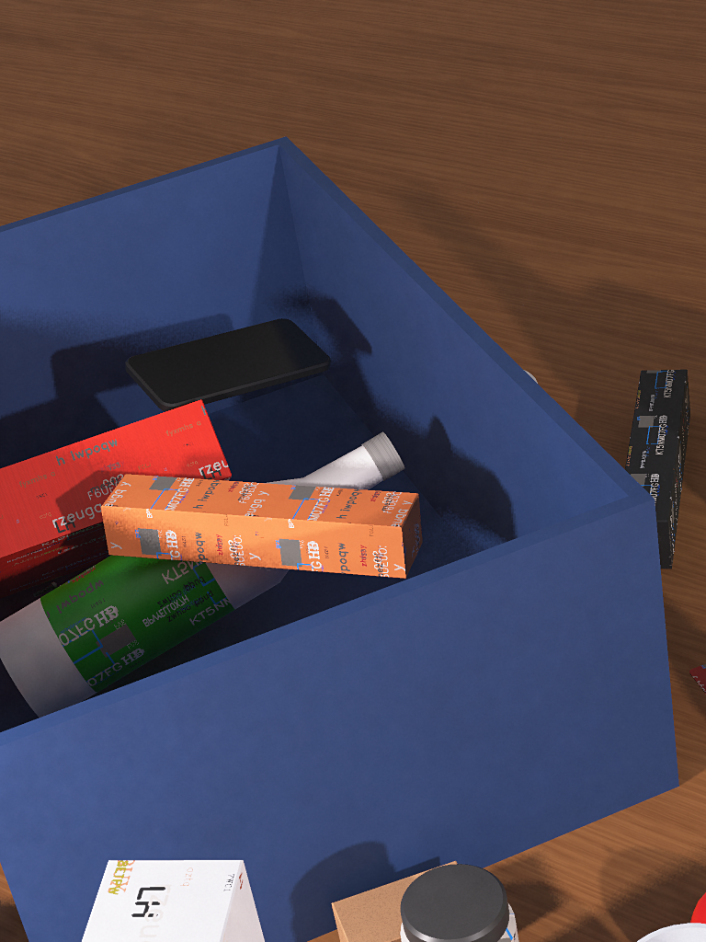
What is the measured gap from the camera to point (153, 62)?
2336mm

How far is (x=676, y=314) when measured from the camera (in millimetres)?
1666

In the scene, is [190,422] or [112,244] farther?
[112,244]

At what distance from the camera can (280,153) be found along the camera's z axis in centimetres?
155.2

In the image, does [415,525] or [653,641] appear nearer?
[653,641]

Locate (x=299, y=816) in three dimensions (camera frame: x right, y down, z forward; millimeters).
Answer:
(-30, 195, 1095)

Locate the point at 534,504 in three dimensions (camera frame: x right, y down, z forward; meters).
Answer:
(0.117, 0.022, 1.248)

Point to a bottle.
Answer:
[146, 604]

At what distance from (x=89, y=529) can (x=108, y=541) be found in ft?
0.237

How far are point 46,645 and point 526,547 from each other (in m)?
0.388

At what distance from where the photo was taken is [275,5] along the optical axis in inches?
95.54

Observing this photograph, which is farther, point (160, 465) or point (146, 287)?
point (146, 287)

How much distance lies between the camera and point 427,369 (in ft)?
4.496

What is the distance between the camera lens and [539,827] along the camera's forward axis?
1173 mm

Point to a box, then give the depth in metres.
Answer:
(264,525), 1.246 metres

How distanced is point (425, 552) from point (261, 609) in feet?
0.424

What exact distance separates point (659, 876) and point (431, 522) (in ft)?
1.308

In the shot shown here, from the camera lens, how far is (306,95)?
218.0cm

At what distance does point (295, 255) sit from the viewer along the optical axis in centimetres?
160.3
